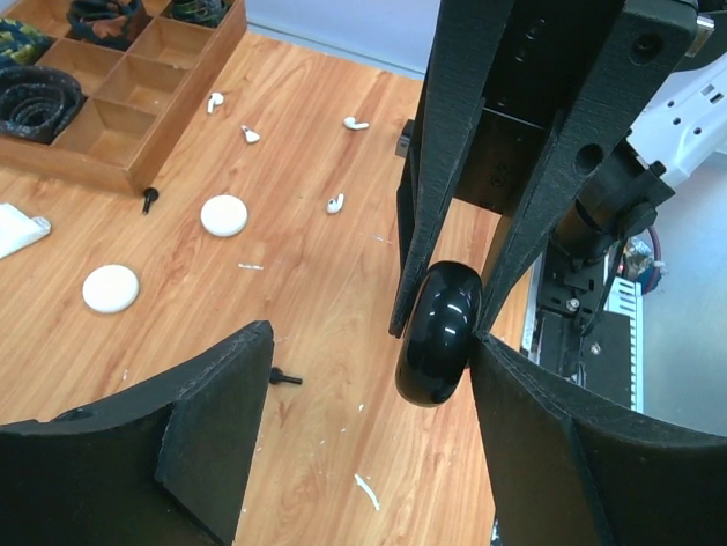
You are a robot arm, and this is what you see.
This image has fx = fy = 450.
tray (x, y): <165, 107>
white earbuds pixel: <335, 204>
